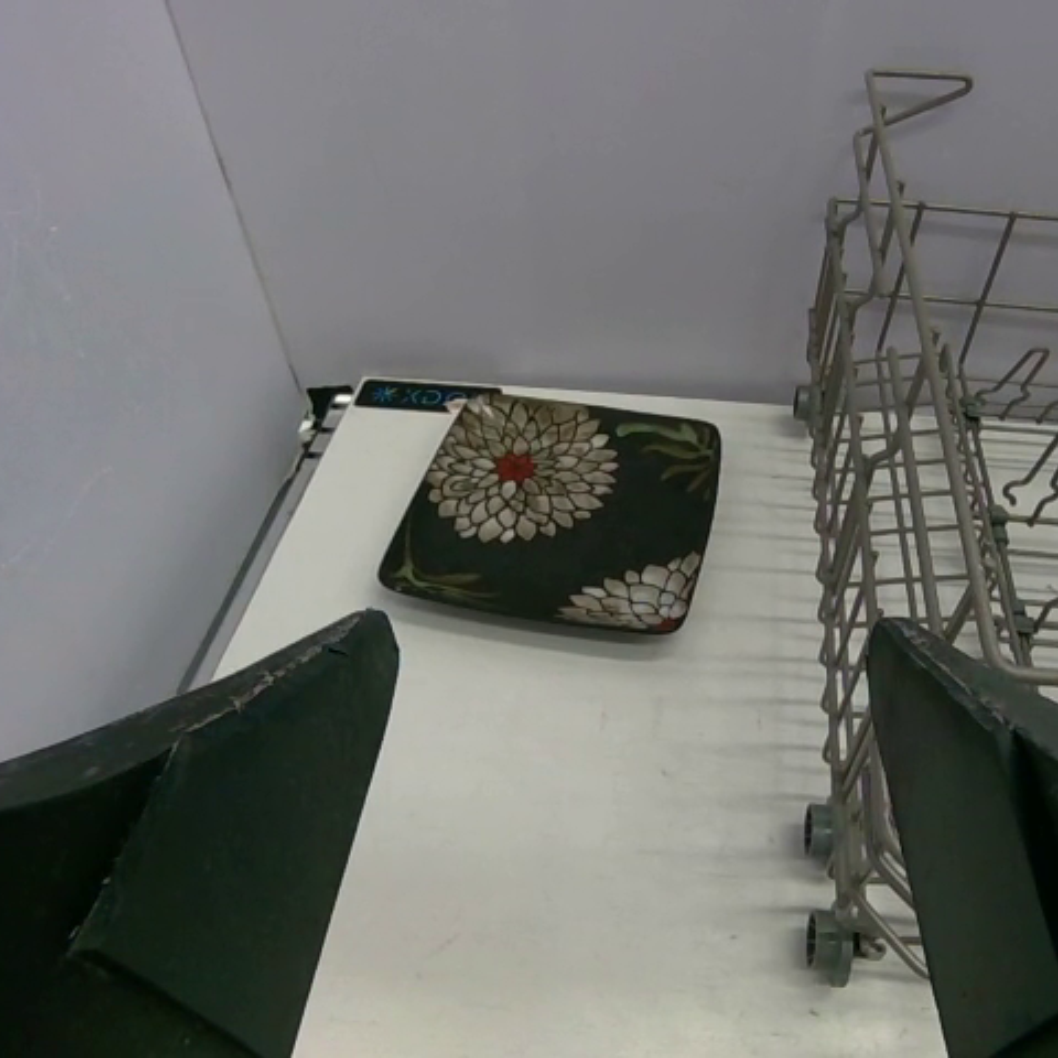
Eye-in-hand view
[request] Is the black floral square plate at pixel <558, 512> more than 30 centimeters in width?
[reply] No
